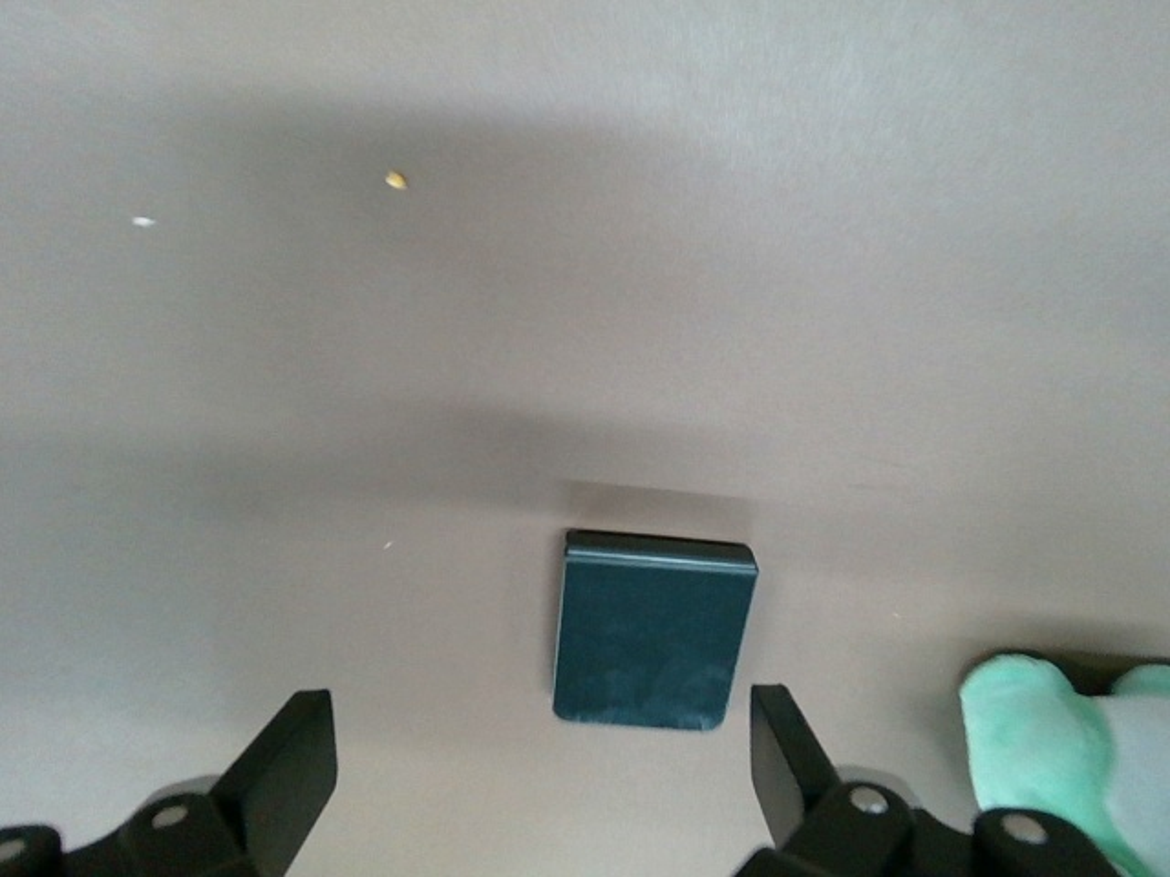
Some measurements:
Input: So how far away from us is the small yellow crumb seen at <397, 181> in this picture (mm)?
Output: 217 mm.
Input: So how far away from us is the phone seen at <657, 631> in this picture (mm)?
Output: 272 mm.
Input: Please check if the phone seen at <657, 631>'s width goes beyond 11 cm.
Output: No.
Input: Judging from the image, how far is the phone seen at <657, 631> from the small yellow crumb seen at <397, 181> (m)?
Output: 0.183 m.
